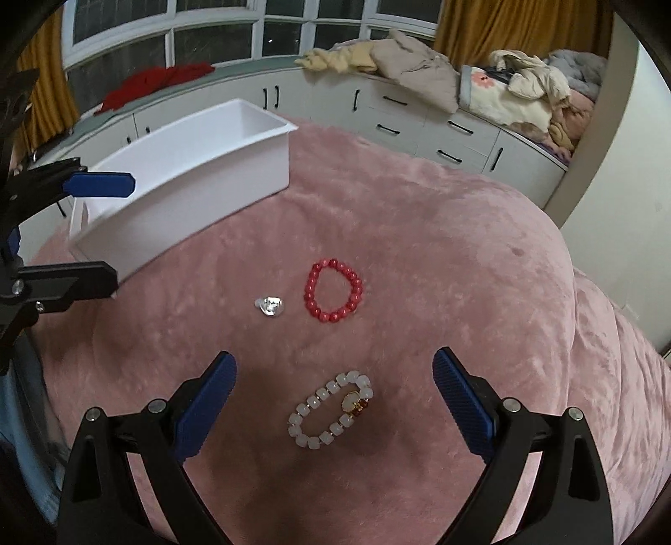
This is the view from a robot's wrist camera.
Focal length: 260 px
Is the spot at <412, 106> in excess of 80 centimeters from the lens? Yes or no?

yes

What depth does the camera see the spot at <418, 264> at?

Close to 25.4 centimeters.

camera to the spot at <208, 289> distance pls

That's 24.9 centimeters.

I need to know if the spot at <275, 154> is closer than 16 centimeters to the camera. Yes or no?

no

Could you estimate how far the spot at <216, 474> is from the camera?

The spot at <216, 474> sits about 14.4 centimeters away.

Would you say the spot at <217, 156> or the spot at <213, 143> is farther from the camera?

Looks like the spot at <213, 143>.

